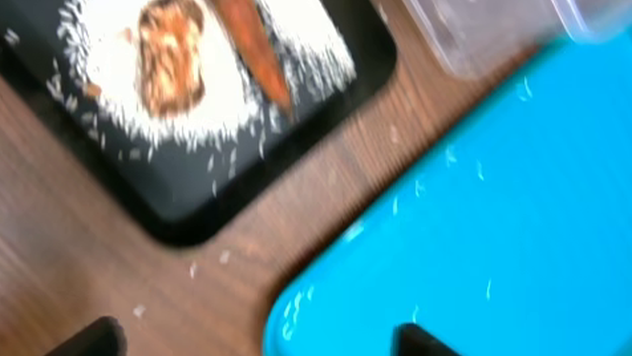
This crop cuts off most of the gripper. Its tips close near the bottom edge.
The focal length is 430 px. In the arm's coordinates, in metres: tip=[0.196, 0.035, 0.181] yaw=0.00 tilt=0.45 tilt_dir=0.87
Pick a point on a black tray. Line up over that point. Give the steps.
Black tray: at (182, 207)
Going straight down, the gripper lands at: (168, 206)
Gap right in the picture: about 0.009 m
Gap up in the picture: about -0.002 m
Picture right, in the arm's axes = (cos(yaw), sin(yaw)) = (cos(0.00), sin(0.00)) = (1.000, 0.000)
Picture up, in the arm's axes = (-sin(yaw), cos(yaw)) = (0.000, 1.000)
Move = gap right * picture right + gap up * picture up = 0.009 * (1.000, 0.000) + (-0.002) * (0.000, 1.000) = (0.009, -0.002) m
Goal = tip + move = (0.196, 0.035) + (0.009, -0.002) = (0.205, 0.033) m
Distance to move = sqrt(0.009^2 + (-0.002)^2) = 0.009 m
Lined up before moving (within 0.02 m)? 0.009 < 0.02, so yes
